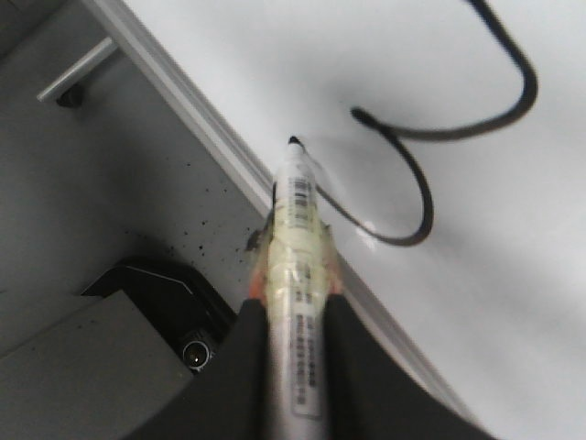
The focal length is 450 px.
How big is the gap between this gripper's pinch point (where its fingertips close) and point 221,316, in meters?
0.895

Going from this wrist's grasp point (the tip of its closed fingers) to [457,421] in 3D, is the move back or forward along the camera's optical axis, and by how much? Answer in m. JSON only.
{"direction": "back", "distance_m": 0.052}

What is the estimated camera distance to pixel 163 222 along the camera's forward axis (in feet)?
3.542

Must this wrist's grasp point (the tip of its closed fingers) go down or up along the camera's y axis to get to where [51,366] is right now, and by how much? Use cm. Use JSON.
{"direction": "down", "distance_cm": 17.9}

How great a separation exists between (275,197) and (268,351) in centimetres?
5.7

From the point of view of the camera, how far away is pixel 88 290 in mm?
925

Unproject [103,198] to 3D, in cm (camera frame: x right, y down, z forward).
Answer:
(-47.2, -2.9, 109.9)

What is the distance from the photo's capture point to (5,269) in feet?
3.588

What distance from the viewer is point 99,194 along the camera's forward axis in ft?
3.611

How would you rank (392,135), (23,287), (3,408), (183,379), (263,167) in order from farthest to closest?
1. (23,287)
2. (183,379)
3. (3,408)
4. (263,167)
5. (392,135)

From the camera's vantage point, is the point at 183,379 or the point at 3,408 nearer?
the point at 3,408

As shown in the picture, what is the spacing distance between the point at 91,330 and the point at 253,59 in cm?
67.8

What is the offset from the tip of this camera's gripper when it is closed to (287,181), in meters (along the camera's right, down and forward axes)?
(-0.004, -0.041, 0.028)

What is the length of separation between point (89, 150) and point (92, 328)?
0.546 metres

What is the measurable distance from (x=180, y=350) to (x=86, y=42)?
0.800 meters

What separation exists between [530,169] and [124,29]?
18.0 centimetres

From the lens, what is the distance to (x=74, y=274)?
1.082 meters

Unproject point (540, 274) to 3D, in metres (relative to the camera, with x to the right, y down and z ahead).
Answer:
(0.071, 0.019, 0.132)

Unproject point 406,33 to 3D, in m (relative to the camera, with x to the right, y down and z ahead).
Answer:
(0.030, -0.049, 0.125)

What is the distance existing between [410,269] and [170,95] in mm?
130

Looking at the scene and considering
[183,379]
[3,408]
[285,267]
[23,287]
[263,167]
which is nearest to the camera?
[285,267]

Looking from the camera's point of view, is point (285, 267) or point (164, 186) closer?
point (285, 267)

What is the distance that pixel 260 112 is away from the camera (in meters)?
0.179

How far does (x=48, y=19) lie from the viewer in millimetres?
1134

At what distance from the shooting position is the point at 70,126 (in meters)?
1.123

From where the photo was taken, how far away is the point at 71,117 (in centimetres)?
112.4

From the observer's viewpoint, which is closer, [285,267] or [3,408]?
[285,267]
